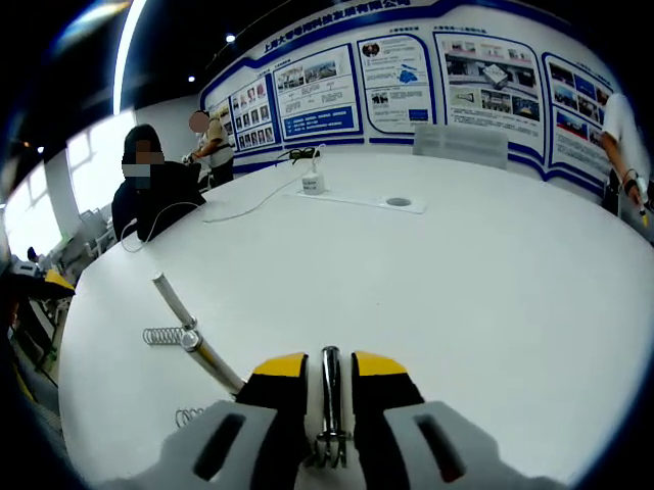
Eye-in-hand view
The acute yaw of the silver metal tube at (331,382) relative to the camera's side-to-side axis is 89°.
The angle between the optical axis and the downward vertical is 60°.
